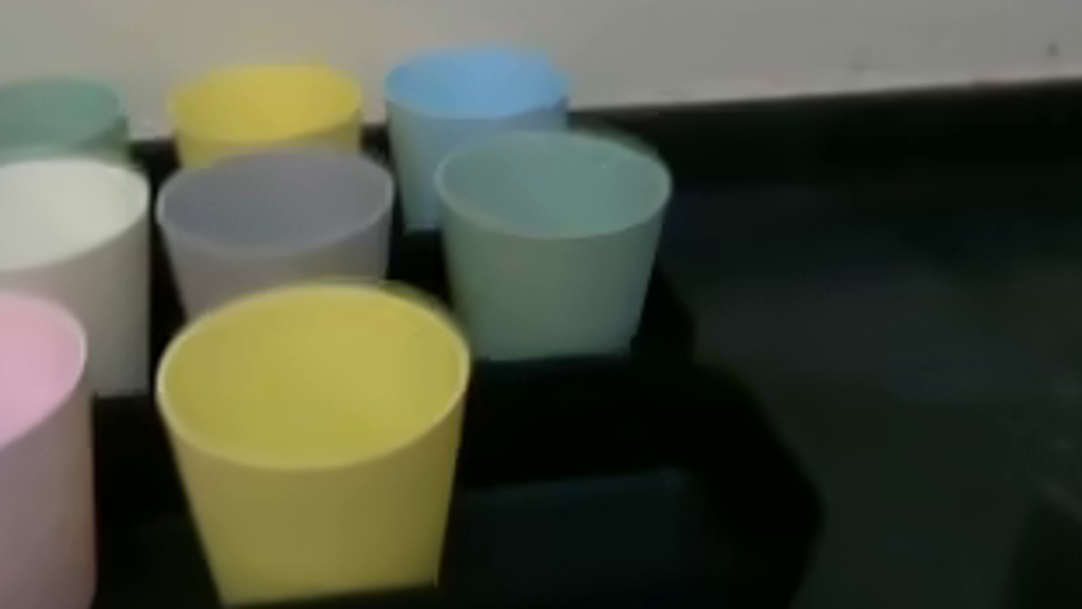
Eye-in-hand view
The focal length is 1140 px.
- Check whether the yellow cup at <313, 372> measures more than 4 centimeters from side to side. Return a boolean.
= true
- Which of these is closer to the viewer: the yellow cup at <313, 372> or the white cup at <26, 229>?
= yellow cup
